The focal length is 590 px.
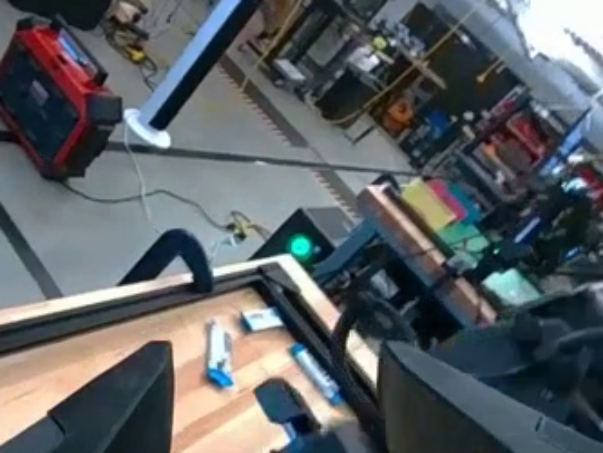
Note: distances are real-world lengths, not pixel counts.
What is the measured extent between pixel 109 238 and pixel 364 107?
4.202 metres

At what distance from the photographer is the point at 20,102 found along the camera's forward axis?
2203mm

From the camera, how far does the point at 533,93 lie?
5.300 m

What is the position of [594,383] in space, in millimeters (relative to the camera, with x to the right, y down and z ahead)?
(156, 85, 329)

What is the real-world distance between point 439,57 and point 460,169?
8.996 feet

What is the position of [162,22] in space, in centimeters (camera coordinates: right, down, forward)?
(-108.6, -156.8, 454.1)

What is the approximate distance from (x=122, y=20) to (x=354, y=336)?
374.4cm

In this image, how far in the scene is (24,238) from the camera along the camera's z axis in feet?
6.186

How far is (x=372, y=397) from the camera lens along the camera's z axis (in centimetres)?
81.6

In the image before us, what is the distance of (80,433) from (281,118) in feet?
17.265

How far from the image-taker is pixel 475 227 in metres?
2.346

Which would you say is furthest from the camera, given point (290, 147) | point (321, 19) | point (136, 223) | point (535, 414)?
point (321, 19)

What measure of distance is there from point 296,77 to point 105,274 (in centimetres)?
430.8

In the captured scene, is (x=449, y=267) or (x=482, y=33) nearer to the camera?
(x=449, y=267)

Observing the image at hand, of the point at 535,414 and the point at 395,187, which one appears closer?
the point at 535,414

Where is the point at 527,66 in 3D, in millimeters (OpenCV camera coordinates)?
(1874, -1334, 5289)

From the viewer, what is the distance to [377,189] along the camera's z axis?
1.920 metres

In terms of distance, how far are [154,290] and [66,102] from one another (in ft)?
5.584

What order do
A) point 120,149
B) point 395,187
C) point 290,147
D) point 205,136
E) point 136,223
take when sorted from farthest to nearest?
point 290,147
point 205,136
point 120,149
point 136,223
point 395,187

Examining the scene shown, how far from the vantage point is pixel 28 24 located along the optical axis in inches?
87.33

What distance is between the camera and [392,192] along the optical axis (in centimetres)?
197.3

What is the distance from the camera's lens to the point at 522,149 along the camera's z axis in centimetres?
477.3

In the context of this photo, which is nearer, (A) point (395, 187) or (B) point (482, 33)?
(A) point (395, 187)
